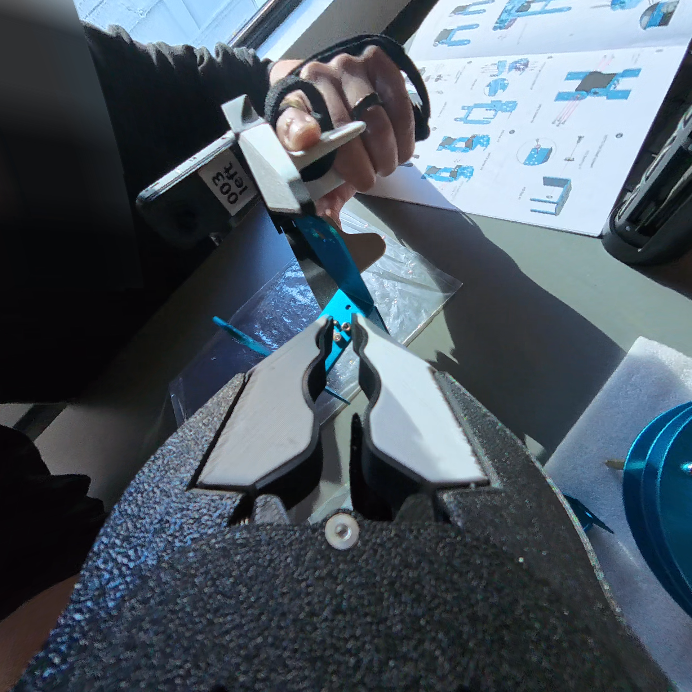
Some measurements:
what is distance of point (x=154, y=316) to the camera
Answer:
40.3 centimeters
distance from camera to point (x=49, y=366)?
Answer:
35.6 centimeters
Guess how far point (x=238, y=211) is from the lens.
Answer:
23.9 centimeters
